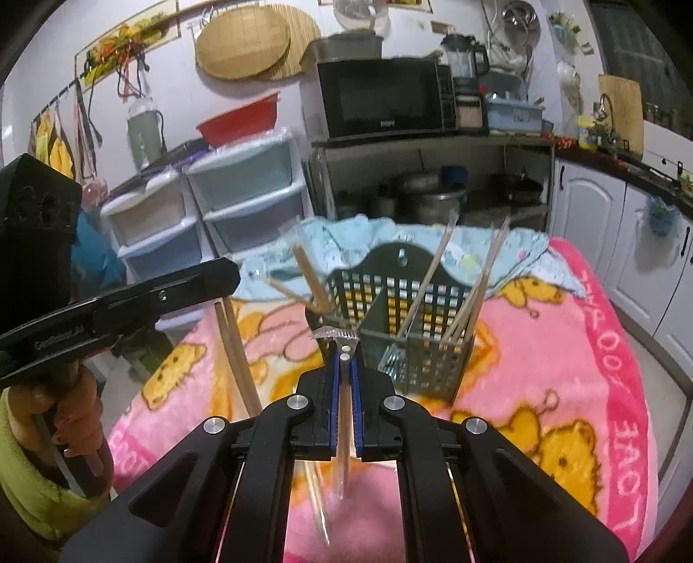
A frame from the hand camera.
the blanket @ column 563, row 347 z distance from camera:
280 mm
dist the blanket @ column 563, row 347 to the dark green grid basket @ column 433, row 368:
229 mm
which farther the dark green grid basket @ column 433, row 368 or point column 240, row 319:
point column 240, row 319
